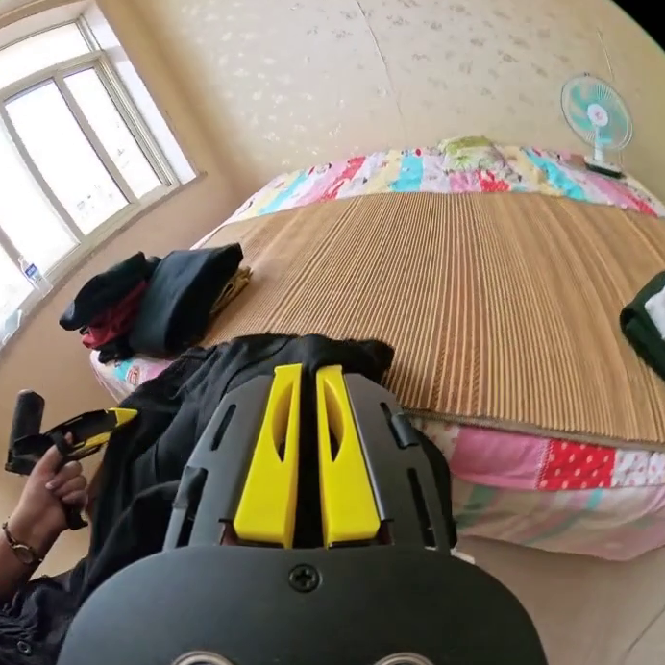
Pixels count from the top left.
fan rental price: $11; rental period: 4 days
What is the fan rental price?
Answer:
The fan rental price is $11.
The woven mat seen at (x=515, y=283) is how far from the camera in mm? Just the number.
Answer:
471
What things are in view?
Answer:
There is a bed with a woven mat, a patchwork cover, dark clothes, a fan, a window, a plastic bottle, a hand and two grippers.
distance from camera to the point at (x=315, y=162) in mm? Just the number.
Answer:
1734
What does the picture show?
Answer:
A gripper with yellow fingers is at a bed where clothes are being handled, while a person's hand holds another yellow-tipped gripper on the left.
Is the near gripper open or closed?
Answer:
Slightly open
